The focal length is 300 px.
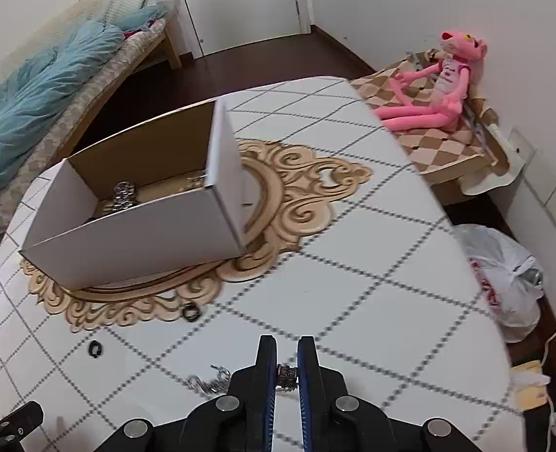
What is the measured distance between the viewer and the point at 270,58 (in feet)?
5.714

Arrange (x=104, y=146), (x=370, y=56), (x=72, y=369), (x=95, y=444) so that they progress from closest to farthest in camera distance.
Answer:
(x=95, y=444) < (x=72, y=369) < (x=104, y=146) < (x=370, y=56)

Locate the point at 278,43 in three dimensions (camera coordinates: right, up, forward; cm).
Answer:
(-0.5, 140.1, 197.0)

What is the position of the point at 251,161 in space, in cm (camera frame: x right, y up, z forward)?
(-2.6, 6.3, 28.8)

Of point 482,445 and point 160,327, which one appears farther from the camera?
point 160,327

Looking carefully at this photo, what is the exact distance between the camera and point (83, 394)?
163mm

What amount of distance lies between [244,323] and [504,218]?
73.8 cm

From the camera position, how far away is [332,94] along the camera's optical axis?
0.355 metres

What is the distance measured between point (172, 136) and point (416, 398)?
0.282 m

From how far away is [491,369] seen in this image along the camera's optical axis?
0.131 meters

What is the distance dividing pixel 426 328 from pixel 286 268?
0.102 m

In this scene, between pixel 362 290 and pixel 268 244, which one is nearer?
pixel 362 290

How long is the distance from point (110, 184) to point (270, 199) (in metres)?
0.180

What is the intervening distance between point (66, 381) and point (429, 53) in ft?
3.333

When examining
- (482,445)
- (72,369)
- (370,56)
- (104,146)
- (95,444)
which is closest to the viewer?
(482,445)

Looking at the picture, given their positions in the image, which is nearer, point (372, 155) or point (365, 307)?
point (365, 307)

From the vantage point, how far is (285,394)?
151 millimetres

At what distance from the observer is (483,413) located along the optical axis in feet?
0.381

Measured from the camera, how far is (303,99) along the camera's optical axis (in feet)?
1.169

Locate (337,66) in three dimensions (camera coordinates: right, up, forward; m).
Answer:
(0.325, 0.915, 1.500)

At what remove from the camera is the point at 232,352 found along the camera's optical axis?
0.172m

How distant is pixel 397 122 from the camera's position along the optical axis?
2.133 ft

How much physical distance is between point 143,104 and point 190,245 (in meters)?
1.856
